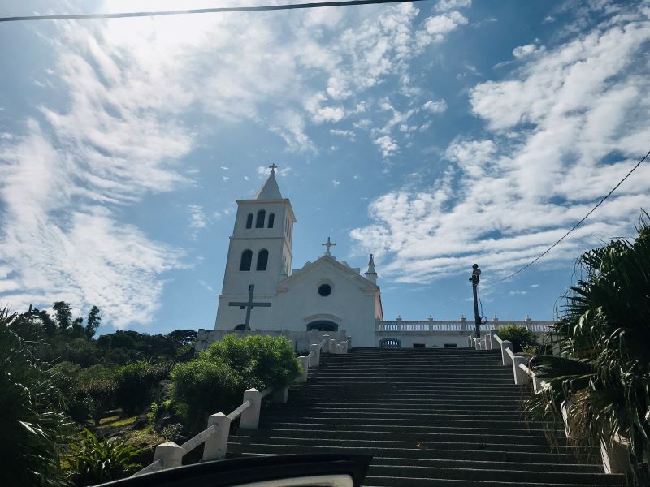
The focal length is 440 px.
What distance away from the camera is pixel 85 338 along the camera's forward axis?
5738 cm

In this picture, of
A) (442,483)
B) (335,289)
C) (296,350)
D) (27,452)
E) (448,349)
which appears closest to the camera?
(27,452)

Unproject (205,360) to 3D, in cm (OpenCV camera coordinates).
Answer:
(-380, 372, 1397)

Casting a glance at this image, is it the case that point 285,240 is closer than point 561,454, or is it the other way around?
point 561,454

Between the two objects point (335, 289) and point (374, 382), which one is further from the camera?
point (335, 289)

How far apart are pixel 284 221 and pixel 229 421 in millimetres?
28020

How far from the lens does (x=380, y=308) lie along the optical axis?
36.1m

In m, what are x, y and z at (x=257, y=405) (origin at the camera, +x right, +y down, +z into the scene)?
(-1.85, 4.42, 12.02)

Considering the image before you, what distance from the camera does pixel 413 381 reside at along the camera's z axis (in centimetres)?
1521

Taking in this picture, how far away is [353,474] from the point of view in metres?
3.00

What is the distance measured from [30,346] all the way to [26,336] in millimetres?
302

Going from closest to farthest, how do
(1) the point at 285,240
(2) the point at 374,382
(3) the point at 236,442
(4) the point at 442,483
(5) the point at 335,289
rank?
(4) the point at 442,483, (3) the point at 236,442, (2) the point at 374,382, (5) the point at 335,289, (1) the point at 285,240

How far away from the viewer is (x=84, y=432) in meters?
12.1

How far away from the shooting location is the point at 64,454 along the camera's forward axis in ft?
20.8

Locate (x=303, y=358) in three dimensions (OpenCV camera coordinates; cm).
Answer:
(-80, 427, 1634)

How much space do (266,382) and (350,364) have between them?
211 inches

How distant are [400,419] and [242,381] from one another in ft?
15.6

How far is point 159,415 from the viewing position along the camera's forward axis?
1731cm

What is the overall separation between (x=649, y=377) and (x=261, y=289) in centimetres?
3046

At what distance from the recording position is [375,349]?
2102 cm

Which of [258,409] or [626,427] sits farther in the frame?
[258,409]

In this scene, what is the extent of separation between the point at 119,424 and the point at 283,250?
18868mm

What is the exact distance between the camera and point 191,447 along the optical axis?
8.74 m
